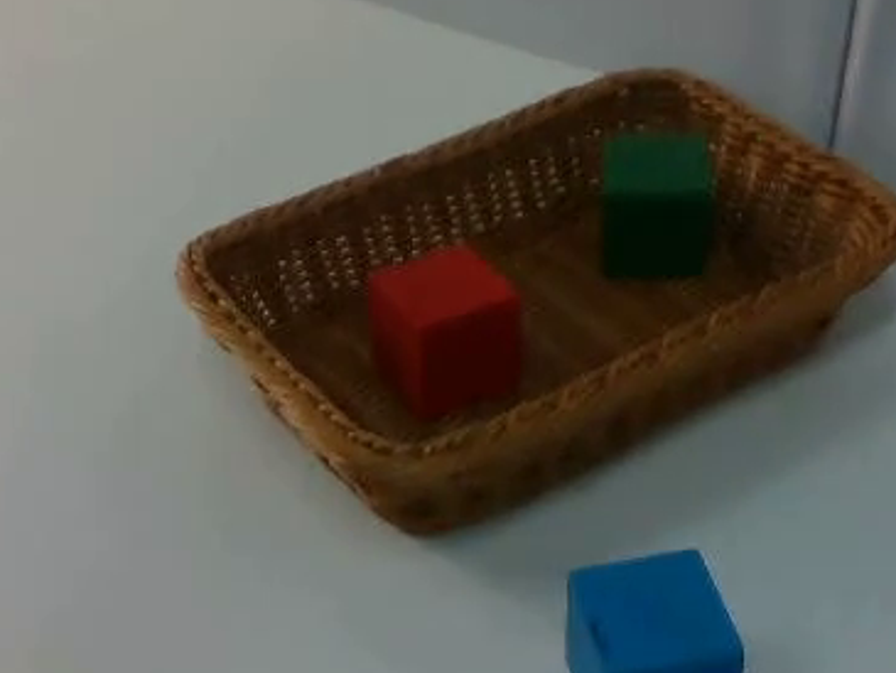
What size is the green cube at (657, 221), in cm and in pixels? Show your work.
Actual size ≈ 6.8 cm
Edge pixels: (657, 133), (657, 278)
Size in the image = 278 - 133 = 145 px
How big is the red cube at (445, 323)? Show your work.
Actual size ≈ 6.6 cm
Edge pixels: (423, 256), (471, 403)
Size in the image = √((471 - 423)² + (403 - 256)²) = 155 px
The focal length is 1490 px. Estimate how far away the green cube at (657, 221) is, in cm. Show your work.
Depth = focal length × actual size / size in the image = 1490 × 6.8 / 145 = 69.9 cm
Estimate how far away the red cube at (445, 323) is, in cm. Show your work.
Depth = focal length × actual size / size in the image = 1490 × 6.6 / 155 = 63.4 cm
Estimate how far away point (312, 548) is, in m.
0.606
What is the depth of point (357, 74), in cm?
89.7
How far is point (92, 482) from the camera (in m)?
0.640
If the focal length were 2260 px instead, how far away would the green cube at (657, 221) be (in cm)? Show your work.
Depth = focal length × actual size / size in the image = 2260 × 6.8 / 145 = 106.0 cm
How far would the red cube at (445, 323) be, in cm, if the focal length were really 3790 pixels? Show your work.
Depth = focal length × actual size / size in the image = 3790 × 6.6 / 155 = 161.4 cm
